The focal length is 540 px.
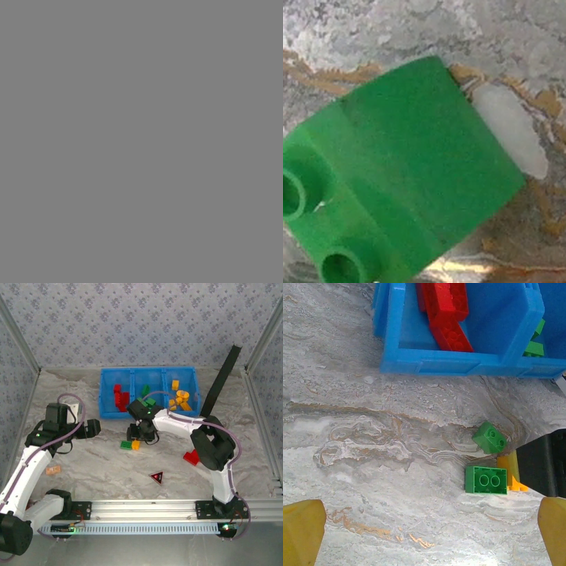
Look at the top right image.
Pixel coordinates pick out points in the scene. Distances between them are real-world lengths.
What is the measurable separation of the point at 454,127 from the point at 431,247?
2.4cm

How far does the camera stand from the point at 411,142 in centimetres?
9.5

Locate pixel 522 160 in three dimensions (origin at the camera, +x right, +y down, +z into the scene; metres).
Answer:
(0.020, 0.004, 0.107)

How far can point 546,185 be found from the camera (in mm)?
106

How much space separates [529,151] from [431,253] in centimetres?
3.1

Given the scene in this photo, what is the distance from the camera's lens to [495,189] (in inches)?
3.93

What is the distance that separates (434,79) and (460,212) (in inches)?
1.05

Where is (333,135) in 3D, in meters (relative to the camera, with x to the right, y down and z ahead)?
(-0.015, -0.001, 0.091)

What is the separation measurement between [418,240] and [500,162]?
25 millimetres

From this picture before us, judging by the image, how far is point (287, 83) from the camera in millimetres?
125

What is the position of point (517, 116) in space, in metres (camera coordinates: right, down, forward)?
(0.018, -0.005, 0.105)

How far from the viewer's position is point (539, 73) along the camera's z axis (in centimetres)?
10.2

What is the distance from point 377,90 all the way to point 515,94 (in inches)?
1.06

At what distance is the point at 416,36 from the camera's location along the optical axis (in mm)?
111

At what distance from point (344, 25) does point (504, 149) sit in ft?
0.14

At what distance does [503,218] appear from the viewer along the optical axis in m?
0.11

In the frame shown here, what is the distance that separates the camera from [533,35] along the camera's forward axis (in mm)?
101

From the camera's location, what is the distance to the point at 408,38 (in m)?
0.11
